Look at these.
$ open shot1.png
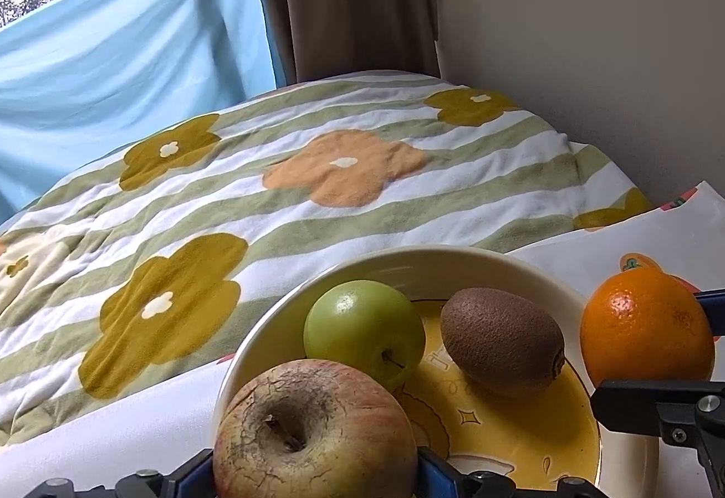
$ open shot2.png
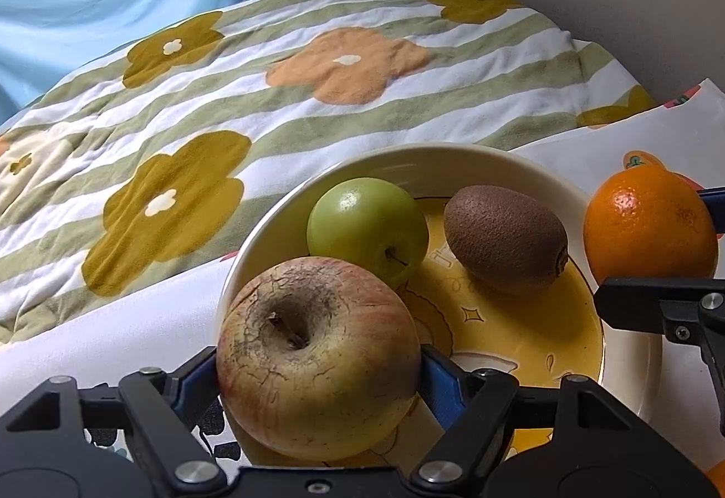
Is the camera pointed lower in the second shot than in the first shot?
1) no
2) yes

2) yes

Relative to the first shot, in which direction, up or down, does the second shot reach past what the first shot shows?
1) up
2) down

2) down

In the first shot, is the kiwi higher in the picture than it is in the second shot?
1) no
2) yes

1) no

